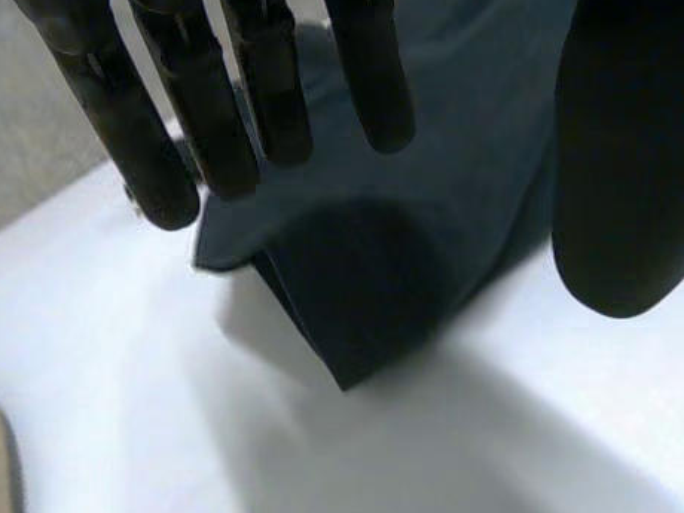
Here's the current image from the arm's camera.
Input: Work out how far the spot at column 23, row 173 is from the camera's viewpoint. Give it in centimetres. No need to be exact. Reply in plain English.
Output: Depth: 64 centimeters.
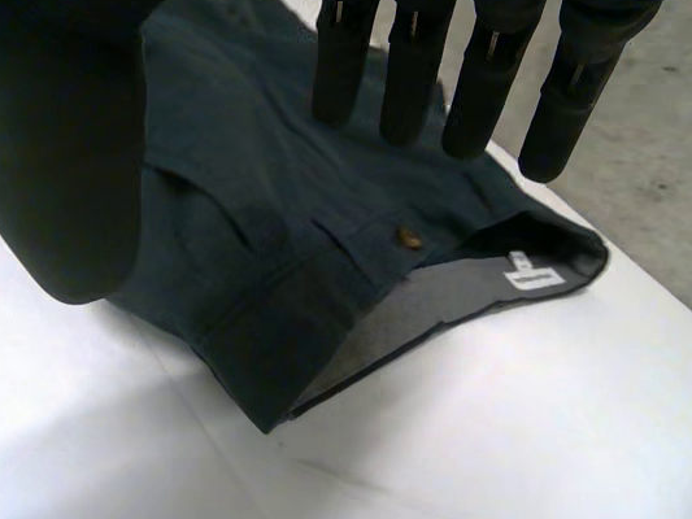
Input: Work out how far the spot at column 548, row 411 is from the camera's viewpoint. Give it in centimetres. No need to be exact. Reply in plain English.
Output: Depth: 28 centimeters.
